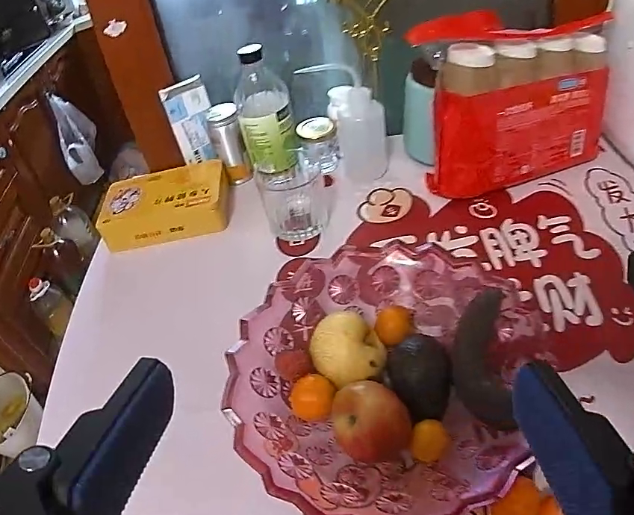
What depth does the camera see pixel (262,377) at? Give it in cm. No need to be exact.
about 40 centimeters
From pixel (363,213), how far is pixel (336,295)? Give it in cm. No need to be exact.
about 17 centimeters
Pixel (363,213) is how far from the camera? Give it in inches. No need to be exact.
about 23 inches
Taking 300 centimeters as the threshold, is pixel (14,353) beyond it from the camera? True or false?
false
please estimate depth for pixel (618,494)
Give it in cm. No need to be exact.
about 6 centimeters
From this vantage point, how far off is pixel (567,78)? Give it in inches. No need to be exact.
about 19 inches
